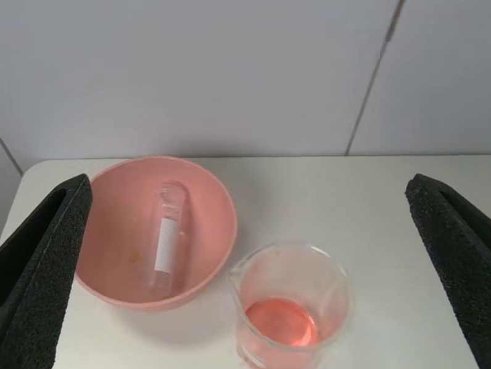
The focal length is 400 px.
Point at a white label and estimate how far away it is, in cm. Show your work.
Pixel: (168, 230)
Opposite edges: (162, 271), (171, 219)
Size in pixels = √((171 - 162)² + (271 - 219)²) = 53 px
Real size ≈ 5.0 cm
Depth = focal length × real size / size in pixels = 400 × 5.0 / 53 = 37.7 cm
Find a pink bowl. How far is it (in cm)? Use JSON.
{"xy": [124, 185], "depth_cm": 39.2}
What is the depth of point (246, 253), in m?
0.409
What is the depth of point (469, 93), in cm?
40.2
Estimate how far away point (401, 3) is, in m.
0.326
